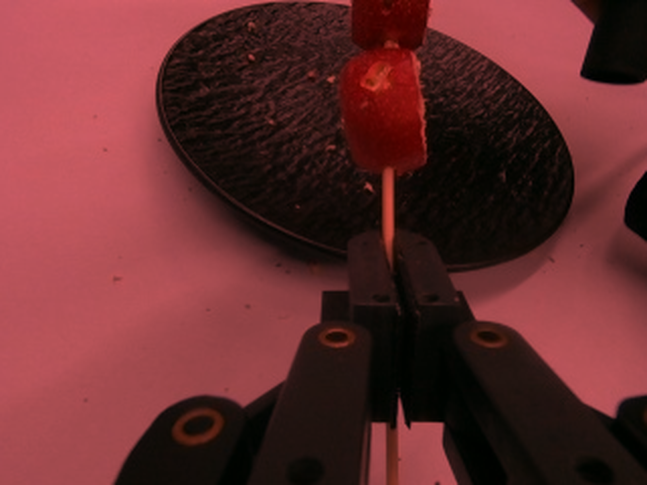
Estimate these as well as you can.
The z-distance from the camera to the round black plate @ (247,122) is 207 mm.
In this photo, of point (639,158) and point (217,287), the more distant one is point (639,158).
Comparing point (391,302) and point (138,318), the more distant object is point (138,318).
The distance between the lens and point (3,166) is 181 mm.
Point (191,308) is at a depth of 156 mm.
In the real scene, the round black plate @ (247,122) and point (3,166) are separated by 100 mm, point to point.
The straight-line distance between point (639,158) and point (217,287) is 284 mm.
